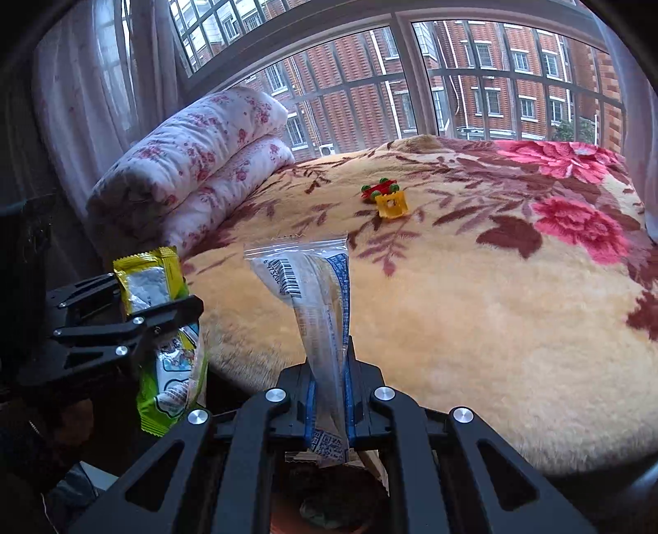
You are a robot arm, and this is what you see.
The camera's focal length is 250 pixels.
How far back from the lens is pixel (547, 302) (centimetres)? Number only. 18.3
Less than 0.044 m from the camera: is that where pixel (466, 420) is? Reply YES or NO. NO
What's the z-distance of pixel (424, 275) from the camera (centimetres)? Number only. 26.7
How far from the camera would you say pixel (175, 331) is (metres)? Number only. 0.137
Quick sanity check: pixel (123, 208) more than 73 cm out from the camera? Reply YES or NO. NO
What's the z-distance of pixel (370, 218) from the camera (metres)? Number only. 0.387
